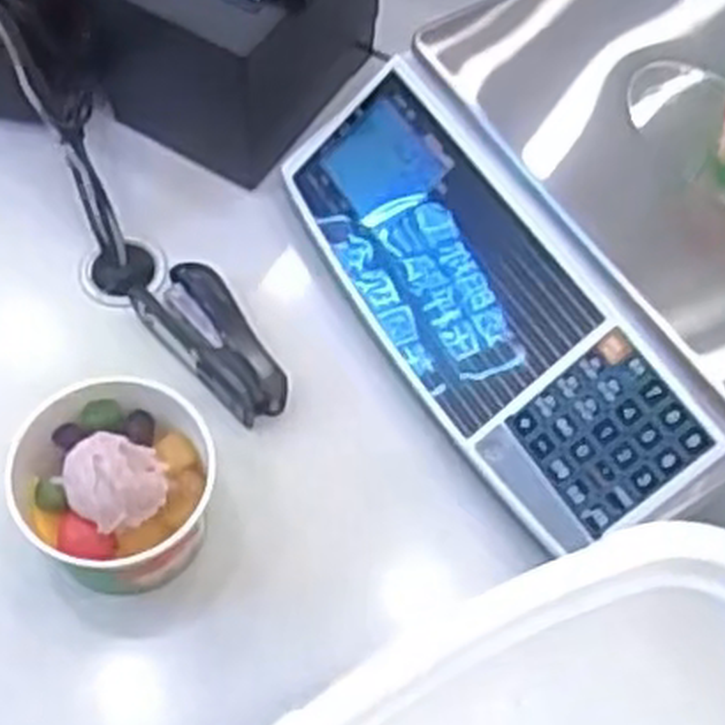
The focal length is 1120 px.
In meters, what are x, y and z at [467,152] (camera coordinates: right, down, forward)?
(0.060, -0.121, 0.650)

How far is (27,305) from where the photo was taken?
71.1cm

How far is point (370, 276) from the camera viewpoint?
2.276ft

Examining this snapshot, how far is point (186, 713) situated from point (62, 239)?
315mm

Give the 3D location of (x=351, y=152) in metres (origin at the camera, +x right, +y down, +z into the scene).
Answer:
(-0.008, -0.130, 0.696)

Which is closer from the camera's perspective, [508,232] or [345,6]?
[508,232]

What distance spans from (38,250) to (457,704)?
413mm

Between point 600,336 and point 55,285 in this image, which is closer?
point 600,336

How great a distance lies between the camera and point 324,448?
68.0cm

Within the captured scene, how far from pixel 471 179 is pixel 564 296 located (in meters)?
0.092

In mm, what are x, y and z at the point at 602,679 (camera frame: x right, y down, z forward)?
(101, 135, 480)

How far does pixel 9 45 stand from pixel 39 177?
88mm

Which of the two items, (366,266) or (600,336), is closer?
(600,336)

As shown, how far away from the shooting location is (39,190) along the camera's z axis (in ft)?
2.422

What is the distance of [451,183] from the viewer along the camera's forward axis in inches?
25.88

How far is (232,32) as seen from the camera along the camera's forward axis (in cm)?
66.1

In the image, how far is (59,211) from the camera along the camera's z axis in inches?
28.90

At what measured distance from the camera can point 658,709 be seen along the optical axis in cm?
48.2

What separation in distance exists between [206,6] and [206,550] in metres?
0.322

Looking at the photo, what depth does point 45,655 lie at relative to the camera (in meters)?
0.607

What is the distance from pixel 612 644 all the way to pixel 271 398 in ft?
0.871
